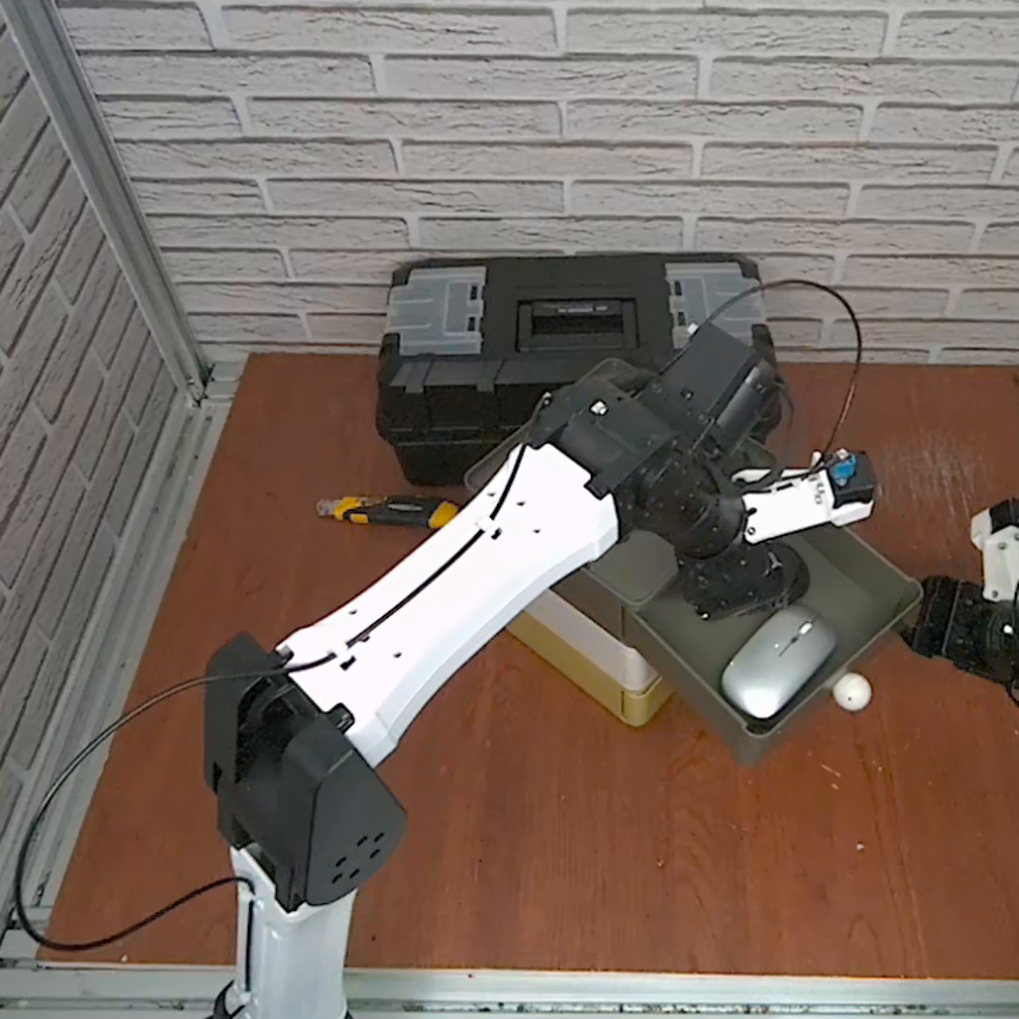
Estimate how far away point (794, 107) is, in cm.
100.3
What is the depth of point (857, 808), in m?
0.91
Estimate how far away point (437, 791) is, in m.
0.91
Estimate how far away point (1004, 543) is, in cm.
83.7
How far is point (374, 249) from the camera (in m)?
1.13
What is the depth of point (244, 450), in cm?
116.6
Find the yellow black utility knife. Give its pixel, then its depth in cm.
(356, 510), 108.7 cm
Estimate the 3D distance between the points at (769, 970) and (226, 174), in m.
0.93
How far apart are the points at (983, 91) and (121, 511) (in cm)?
100.2
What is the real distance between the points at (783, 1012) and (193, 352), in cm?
96.7
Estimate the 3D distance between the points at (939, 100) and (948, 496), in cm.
41.6
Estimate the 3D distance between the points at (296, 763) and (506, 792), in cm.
47.8
